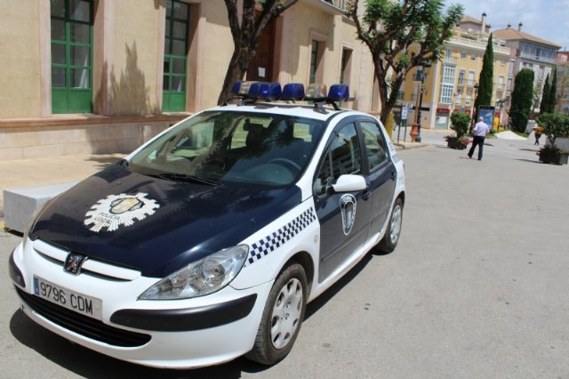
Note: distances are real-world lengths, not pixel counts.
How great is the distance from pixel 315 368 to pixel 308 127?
1.90m

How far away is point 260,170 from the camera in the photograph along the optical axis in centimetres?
396

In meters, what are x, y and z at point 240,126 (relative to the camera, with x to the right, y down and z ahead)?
(-0.38, -0.54, 4.50)

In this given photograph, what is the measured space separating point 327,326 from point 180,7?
1195 centimetres

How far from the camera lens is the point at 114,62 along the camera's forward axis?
11859 millimetres

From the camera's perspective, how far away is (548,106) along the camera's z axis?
70500mm

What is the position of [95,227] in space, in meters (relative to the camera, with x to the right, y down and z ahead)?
(-1.11, 0.22, 3.08)

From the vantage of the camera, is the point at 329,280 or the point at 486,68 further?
the point at 486,68

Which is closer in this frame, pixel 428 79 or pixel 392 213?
pixel 392 213

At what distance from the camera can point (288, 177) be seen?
3.83 meters

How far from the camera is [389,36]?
2036 cm

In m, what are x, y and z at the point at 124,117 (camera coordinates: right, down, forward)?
(-3.70, -1.65, 12.09)

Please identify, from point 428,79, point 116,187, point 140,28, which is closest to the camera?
point 116,187

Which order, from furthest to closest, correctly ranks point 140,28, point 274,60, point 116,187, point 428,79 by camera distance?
point 428,79 > point 274,60 > point 140,28 > point 116,187

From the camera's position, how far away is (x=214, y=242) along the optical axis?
2945mm

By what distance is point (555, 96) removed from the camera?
70.8 meters

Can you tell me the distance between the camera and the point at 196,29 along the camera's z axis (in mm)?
14242

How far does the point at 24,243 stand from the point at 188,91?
469 inches

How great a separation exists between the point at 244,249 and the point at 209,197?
63cm

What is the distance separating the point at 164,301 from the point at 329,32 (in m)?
20.5

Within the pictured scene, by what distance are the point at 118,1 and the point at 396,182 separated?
871cm

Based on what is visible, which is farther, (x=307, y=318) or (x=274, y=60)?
(x=274, y=60)

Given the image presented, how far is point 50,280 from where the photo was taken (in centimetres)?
294
